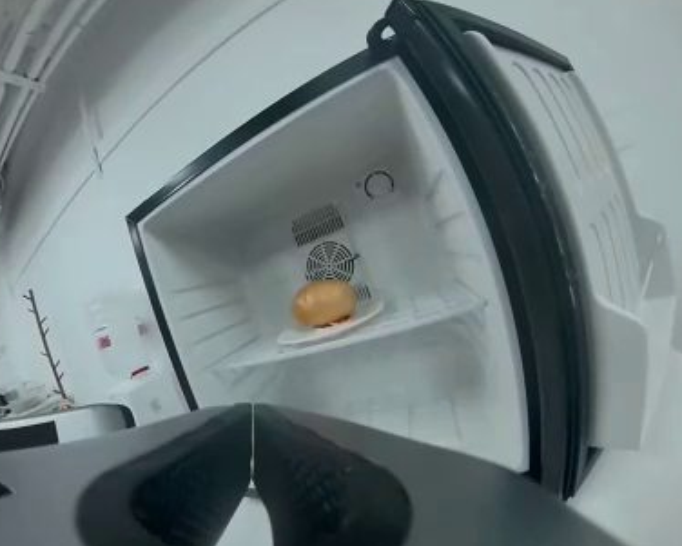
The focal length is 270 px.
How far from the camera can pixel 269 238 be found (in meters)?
0.491

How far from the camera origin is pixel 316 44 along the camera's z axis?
0.872 m

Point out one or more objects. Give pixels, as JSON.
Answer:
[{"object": "fridge door", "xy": [535, 276]}]

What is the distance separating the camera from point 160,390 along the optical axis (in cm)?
109.1

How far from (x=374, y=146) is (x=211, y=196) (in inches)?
9.32

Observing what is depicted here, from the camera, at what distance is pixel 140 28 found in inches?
38.34

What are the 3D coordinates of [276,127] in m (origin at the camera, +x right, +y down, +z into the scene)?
(-0.058, -0.146, 0.251)

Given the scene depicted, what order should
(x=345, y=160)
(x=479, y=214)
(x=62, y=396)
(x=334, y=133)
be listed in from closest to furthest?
1. (x=479, y=214)
2. (x=334, y=133)
3. (x=345, y=160)
4. (x=62, y=396)

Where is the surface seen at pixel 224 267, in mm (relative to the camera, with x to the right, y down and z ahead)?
(-207, -9, 458)

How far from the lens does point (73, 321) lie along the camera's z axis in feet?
4.315

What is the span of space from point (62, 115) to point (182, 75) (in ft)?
4.204

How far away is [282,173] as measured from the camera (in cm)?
35.3

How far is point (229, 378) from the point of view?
1.260ft

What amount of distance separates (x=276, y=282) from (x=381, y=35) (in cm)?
40.3

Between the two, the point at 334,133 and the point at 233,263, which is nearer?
the point at 334,133

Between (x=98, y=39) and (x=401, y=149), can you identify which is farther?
(x=98, y=39)

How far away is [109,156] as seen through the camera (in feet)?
3.693

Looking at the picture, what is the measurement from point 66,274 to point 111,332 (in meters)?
0.919
